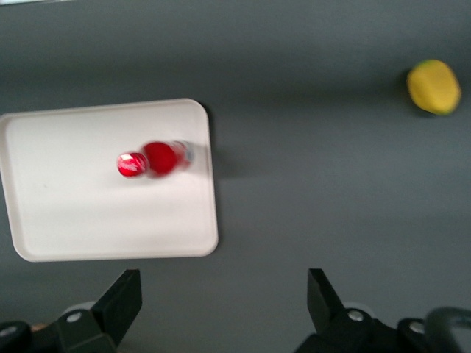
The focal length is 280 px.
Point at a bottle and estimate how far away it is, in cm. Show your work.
Position in the image: (159, 158)
Edge pixels: (154, 142), (155, 176)
Apparent size = sqrt((155 - 154)^2 + (176 - 142)^2) = 34 px
True size ≈ 4.4 cm
Depth = focal length * true size / apparent size = 280 * 4.4 / 34 = 36.2 cm
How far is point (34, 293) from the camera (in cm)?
53.0
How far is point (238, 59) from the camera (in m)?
0.457
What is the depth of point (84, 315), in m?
0.098
